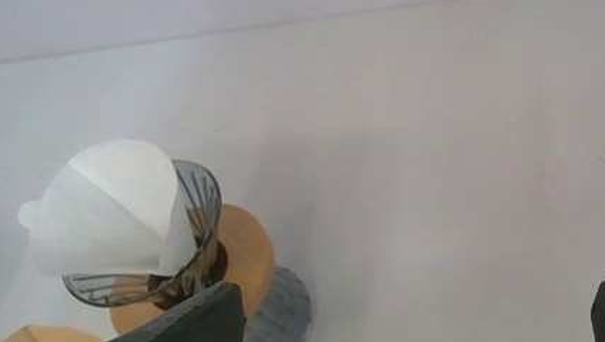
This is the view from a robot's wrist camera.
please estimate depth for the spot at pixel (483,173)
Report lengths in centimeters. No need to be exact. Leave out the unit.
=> 54
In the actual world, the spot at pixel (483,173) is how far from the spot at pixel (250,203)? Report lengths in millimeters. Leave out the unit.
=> 228
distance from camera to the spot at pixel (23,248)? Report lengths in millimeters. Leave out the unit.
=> 703
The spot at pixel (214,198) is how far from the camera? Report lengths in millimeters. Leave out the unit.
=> 389
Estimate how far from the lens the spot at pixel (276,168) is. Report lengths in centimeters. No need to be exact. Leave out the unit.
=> 64
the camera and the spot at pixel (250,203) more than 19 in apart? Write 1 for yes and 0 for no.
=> 1
